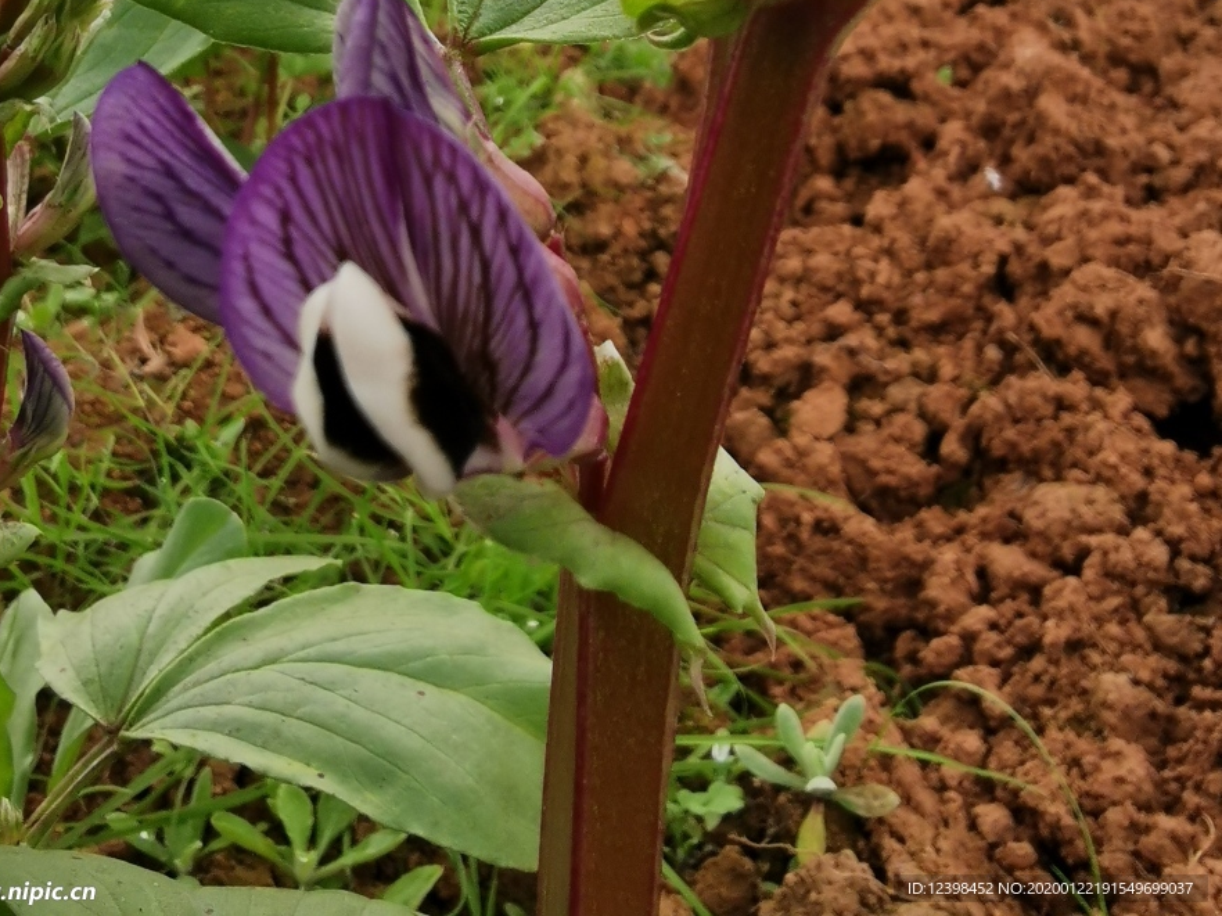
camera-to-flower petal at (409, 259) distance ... 13.2 cm
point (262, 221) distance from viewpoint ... 12.9 cm
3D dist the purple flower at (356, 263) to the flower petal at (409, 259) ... 0.3 cm
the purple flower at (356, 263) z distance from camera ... 13.1 cm
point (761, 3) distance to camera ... 13.0 cm
